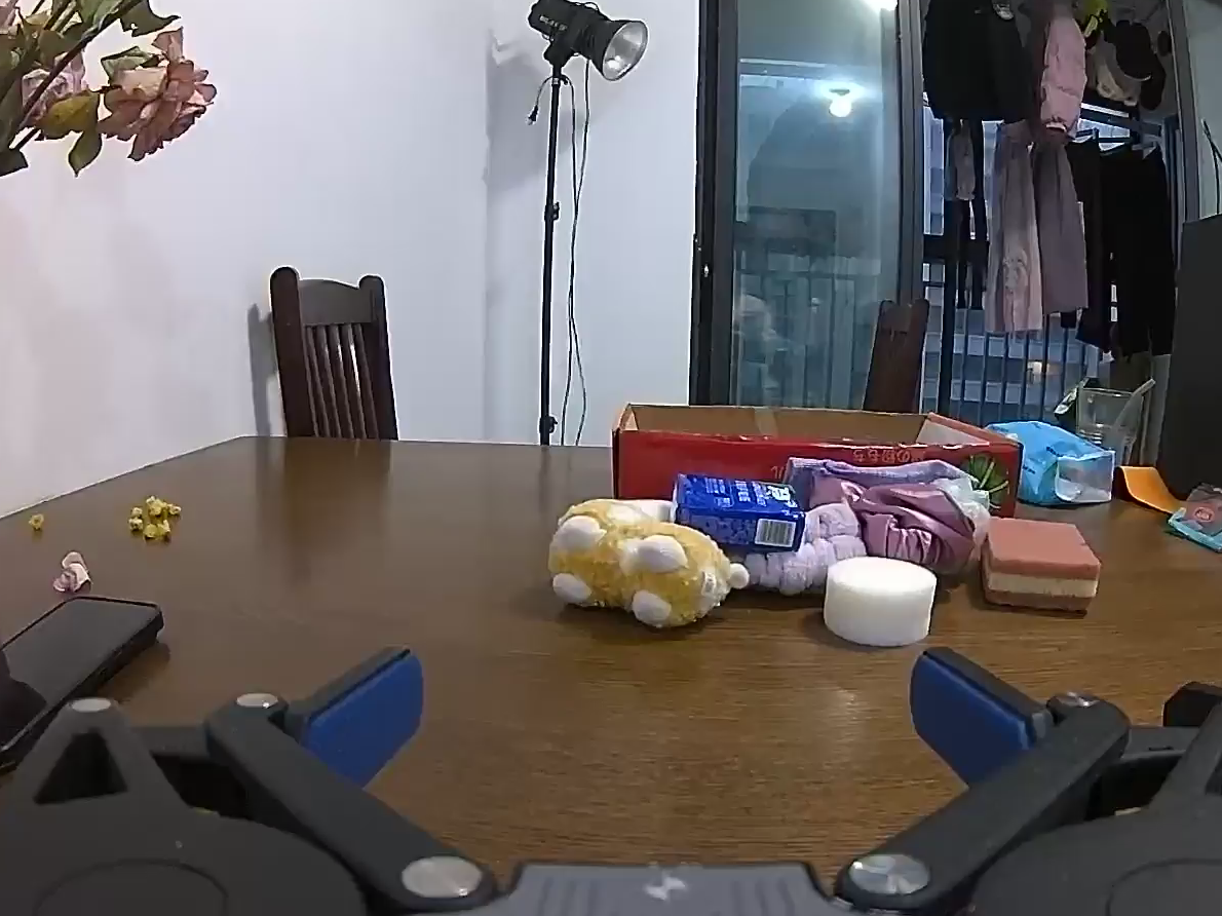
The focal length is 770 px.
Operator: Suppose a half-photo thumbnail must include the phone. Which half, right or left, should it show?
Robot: left
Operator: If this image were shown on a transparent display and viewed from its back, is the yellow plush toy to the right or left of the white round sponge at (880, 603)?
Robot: right
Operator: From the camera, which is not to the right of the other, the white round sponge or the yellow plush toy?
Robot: the yellow plush toy
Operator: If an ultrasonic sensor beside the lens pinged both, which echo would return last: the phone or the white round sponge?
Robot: the white round sponge
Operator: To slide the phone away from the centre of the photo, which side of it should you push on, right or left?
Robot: right
